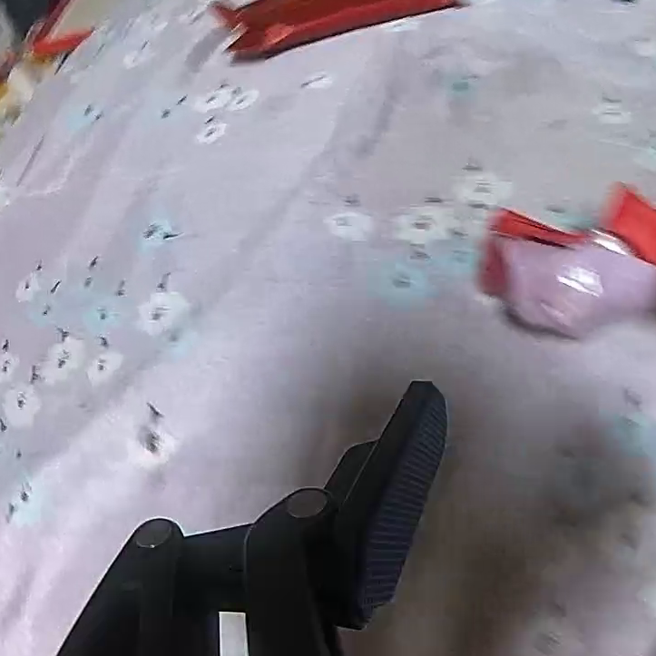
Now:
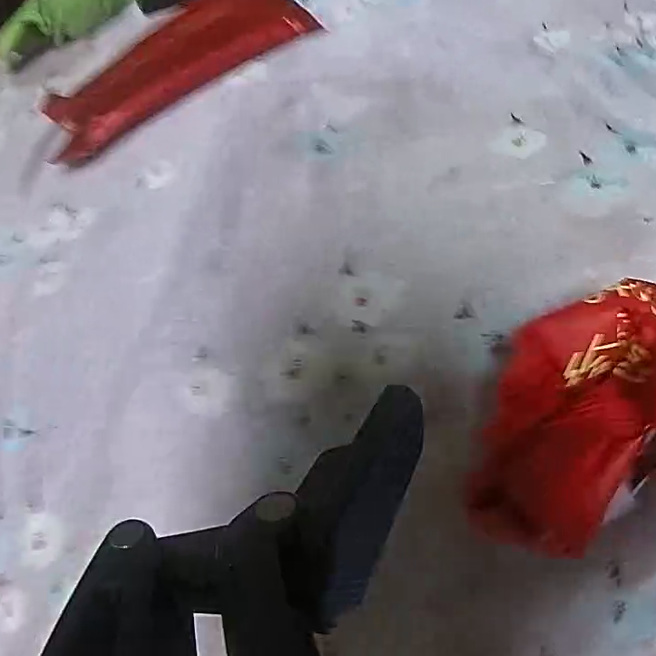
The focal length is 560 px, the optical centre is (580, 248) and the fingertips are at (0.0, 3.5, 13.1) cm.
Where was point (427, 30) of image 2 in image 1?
[548, 23]
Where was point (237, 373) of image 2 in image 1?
[375, 217]
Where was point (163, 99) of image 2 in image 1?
[330, 27]
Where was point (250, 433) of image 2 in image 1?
[379, 256]
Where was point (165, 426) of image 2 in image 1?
[308, 241]
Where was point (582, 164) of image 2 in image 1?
[653, 137]
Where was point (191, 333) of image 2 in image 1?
[339, 186]
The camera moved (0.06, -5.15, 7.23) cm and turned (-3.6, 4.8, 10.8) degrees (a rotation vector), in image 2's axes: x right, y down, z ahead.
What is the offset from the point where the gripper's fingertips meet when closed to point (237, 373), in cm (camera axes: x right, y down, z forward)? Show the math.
Match in image 1: (375, 217)
Lens distortion: too large to triangulate
Estimated depth ≈ 16.1 cm
Right of the camera ≈ -11.7 cm
Down from the camera ≈ 4.3 cm
Offset = (right, down, depth) - fingertips = (-11.7, 4.3, 16.1) - (0.0, 3.5, 13.1) = (-11.7, 0.8, 3.0) cm
Between the fingers? no
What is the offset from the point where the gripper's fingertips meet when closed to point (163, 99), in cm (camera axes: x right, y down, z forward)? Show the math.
Match in image 1: (330, 27)
Lens distortion: too large to triangulate
Estimated depth ≈ 23.0 cm
Right of the camera ≈ -22.3 cm
Down from the camera ≈ -8.0 cm
Offset = (right, down, depth) - fingertips = (-22.3, -8.0, 23.0) - (0.0, 3.5, 13.1) = (-22.3, -11.5, 9.9) cm
Between the fingers? no
